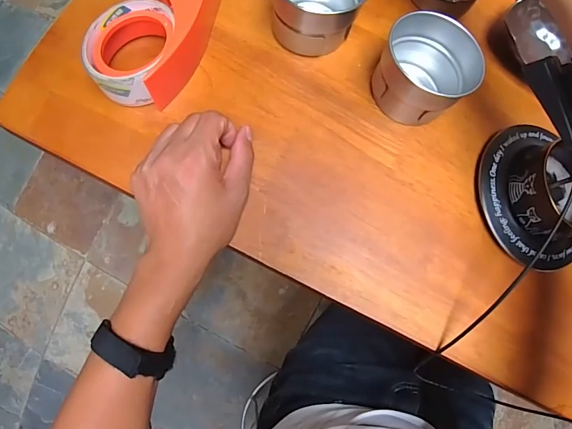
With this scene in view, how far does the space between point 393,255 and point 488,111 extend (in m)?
0.183

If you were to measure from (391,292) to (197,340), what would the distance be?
81.7cm

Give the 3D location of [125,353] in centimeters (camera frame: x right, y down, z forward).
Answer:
(-12.2, 9.9, 28.9)

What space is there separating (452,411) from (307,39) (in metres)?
0.492

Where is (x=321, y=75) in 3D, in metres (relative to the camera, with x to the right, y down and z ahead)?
(0.031, -0.130, 0.380)

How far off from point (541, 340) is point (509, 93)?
10.06 inches

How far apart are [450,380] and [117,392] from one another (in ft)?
1.431

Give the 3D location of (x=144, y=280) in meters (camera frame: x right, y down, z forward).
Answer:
(-0.111, 0.049, 0.315)

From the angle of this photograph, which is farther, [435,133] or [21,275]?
[21,275]

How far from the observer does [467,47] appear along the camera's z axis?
315 mm

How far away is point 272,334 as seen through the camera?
1.090 metres

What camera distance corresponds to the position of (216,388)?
1.025 meters

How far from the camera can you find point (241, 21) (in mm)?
392

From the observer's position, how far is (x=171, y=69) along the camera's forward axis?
373 millimetres

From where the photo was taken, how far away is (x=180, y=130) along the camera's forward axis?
318mm

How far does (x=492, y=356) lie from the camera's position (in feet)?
1.124

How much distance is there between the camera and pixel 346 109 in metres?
0.376

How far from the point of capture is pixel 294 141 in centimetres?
36.8

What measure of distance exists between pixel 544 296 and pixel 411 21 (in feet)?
0.930
